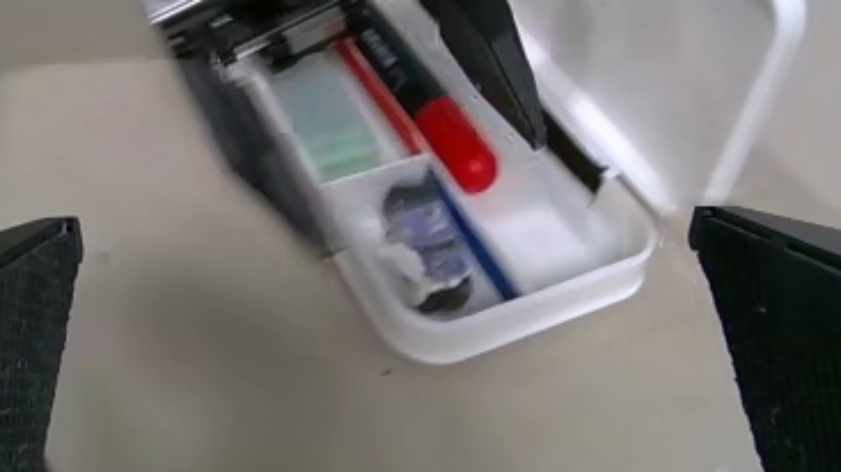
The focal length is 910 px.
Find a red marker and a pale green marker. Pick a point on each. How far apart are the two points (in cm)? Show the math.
Red marker: pixel (450, 145), depth ≈ 27.0 cm
Pale green marker: pixel (335, 115), depth ≈ 28.6 cm
Offset across the image ≈ 3.5 cm
Depth offset = 28.6 − 27.0 = 1.6 cm
Distance = √(offset across the image² + depth offset²) = √(3.5² + 1.6²) = 3.8 cm
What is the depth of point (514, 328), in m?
0.241
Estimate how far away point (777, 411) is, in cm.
8.4
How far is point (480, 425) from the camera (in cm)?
22.3
